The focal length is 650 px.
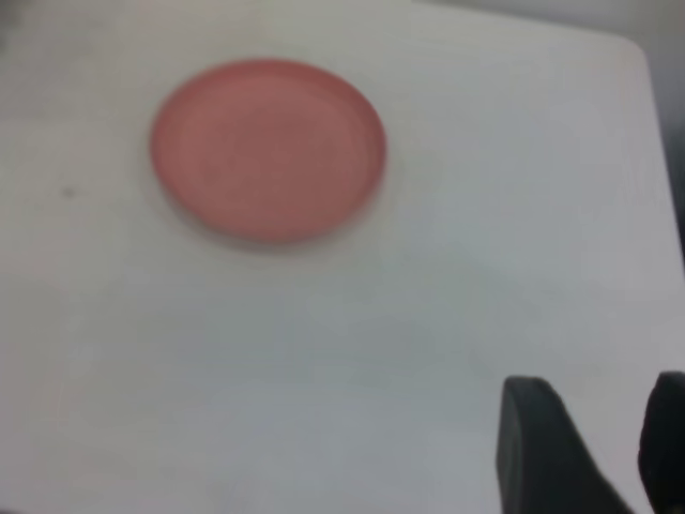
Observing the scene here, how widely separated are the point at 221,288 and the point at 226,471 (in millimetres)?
143

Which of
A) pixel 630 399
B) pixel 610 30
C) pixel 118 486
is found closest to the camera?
pixel 118 486

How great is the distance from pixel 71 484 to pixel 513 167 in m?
0.447

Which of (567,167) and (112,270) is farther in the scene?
(567,167)

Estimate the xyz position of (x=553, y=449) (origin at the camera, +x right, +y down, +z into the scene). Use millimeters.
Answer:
(32, 28, 97)

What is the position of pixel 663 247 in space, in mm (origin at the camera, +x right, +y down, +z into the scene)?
(281, -13, 567)

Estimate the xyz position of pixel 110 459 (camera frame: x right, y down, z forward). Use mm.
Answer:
(-150, 131, 435)

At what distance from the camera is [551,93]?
0.668 meters

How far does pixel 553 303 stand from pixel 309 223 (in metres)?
0.210

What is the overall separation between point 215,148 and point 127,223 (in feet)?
0.344

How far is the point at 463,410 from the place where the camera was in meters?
0.472

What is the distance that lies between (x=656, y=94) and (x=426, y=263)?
1.396ft

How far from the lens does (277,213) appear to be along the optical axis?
0.551 metres

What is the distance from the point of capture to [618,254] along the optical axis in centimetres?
56.0

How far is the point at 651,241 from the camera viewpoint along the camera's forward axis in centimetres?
57.1

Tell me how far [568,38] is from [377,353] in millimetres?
451

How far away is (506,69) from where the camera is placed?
68.5 cm

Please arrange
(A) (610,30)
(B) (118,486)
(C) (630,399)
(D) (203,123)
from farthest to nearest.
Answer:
(A) (610,30), (D) (203,123), (C) (630,399), (B) (118,486)

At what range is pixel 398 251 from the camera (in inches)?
21.49

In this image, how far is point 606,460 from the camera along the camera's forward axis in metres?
0.458

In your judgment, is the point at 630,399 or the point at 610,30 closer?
the point at 630,399

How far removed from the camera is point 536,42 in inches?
28.08

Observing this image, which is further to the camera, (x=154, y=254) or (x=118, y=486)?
(x=154, y=254)
